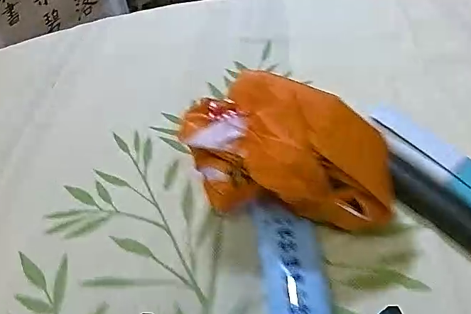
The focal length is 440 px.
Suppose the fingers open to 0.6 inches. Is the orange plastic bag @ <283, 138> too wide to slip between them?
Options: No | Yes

Yes

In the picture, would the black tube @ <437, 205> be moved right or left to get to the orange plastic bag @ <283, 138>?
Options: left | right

left

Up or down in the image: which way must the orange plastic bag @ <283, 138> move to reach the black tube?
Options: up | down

down

